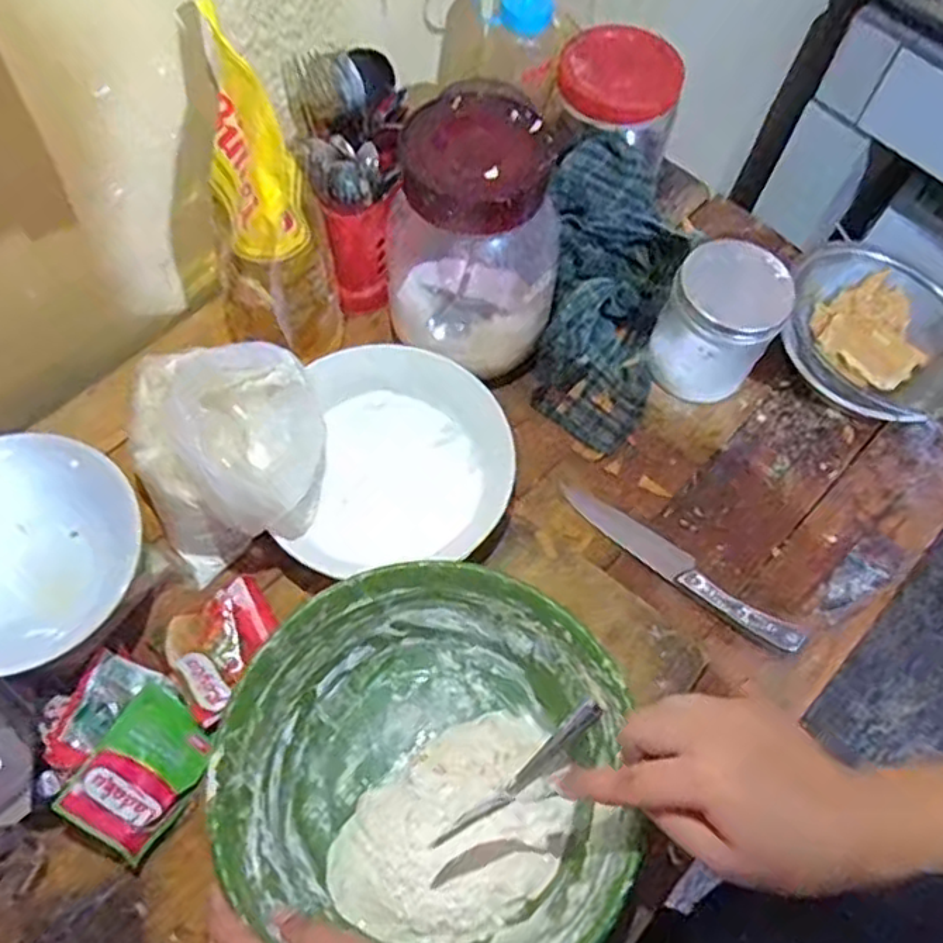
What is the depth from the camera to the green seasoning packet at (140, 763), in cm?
51.2
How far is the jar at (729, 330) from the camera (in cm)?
64.6
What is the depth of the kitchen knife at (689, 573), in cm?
60.5
